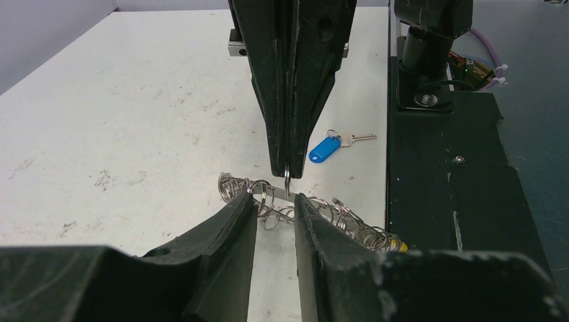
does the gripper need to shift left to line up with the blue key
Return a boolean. False
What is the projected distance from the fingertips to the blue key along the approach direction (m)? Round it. About 0.17 metres.
